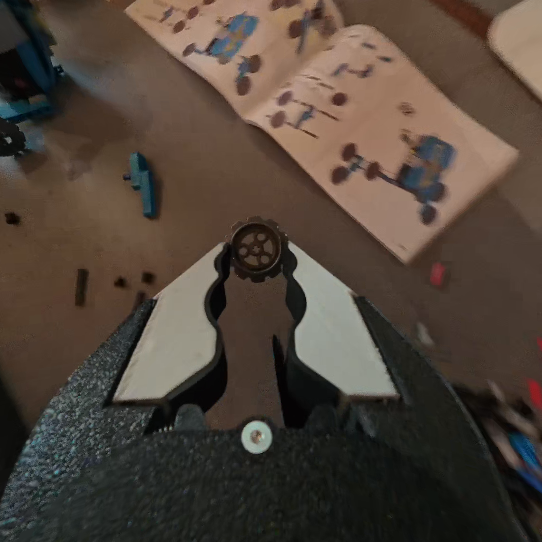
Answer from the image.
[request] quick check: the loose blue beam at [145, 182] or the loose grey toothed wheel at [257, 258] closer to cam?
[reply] loose grey toothed wheel
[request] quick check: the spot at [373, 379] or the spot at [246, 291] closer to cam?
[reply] spot at [373, 379]
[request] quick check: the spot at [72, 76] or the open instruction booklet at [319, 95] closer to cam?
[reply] open instruction booklet at [319, 95]
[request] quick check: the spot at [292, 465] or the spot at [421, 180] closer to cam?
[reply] spot at [292, 465]
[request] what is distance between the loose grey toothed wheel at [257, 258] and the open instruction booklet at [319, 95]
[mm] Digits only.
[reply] 159
